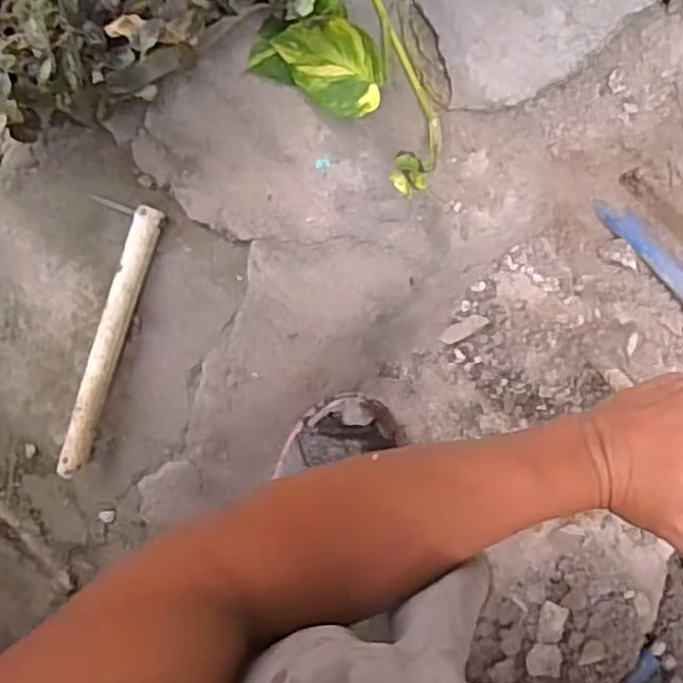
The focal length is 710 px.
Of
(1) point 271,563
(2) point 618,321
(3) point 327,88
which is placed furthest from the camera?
(2) point 618,321

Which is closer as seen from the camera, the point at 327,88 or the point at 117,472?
the point at 327,88

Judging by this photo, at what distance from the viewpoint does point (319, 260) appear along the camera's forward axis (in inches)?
22.02

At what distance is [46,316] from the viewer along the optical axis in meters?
0.60

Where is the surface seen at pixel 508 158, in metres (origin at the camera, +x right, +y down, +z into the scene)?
(0.134, -0.146, 0.567)

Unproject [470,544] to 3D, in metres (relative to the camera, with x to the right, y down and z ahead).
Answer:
(0.067, 0.105, 0.360)

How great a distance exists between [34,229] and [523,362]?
16.53 inches

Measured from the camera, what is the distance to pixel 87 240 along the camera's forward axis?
591mm

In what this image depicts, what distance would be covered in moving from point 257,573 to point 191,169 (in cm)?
37.1

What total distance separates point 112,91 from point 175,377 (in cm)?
21.5

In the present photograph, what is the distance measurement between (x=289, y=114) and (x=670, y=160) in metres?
0.31

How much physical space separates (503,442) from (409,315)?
0.22 meters

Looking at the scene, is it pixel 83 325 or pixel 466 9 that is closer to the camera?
pixel 466 9

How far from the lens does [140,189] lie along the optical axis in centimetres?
57.8

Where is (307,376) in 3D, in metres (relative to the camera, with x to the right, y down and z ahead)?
(-0.027, 0.029, 0.577)

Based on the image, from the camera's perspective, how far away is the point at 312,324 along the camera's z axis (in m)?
0.57

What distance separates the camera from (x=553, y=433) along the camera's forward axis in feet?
1.30

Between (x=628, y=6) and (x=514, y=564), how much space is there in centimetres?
43.6

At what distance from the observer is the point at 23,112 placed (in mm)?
495

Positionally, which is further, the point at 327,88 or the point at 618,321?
the point at 618,321

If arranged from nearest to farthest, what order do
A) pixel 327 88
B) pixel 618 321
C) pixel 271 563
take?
1. pixel 271 563
2. pixel 327 88
3. pixel 618 321

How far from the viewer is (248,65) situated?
550 millimetres

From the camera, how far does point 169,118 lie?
564 millimetres
